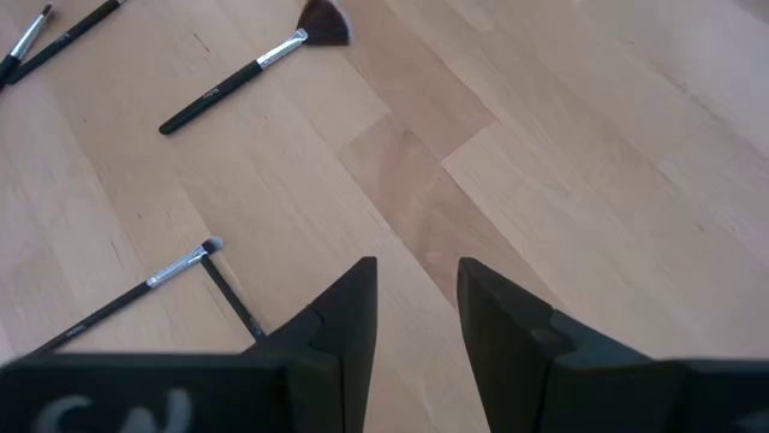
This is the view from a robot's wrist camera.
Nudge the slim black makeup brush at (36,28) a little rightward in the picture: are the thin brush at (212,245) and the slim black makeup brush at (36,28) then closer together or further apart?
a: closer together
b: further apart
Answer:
a
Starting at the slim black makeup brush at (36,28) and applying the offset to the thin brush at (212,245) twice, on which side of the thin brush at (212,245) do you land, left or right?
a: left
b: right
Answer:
b
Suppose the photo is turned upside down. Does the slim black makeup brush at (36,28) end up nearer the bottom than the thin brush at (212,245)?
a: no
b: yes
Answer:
b
